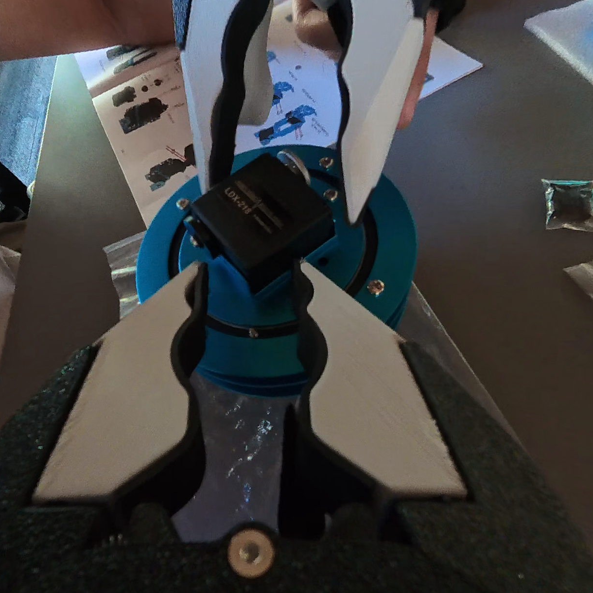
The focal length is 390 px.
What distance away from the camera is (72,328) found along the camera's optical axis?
24.8 centimetres

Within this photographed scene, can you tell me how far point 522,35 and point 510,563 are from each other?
395 millimetres

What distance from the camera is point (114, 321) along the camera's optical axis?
24.6 cm

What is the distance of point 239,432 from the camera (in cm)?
20.4

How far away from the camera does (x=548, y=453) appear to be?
186mm

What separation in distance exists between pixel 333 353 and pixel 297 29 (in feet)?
0.594

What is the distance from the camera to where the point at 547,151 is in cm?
27.2

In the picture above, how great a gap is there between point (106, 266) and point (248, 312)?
0.173m

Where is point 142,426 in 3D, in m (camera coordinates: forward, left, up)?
(0.070, 0.029, -0.024)

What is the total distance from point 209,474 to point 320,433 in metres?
0.147

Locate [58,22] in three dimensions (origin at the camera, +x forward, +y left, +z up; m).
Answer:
(0.331, 0.214, 0.245)

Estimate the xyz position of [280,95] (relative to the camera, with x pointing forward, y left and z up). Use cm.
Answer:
(33.9, 1.7, 17.2)

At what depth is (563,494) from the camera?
177 millimetres

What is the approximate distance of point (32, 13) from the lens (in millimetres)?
313

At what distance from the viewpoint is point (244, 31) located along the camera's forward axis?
6.06 inches

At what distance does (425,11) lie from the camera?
12.6 centimetres
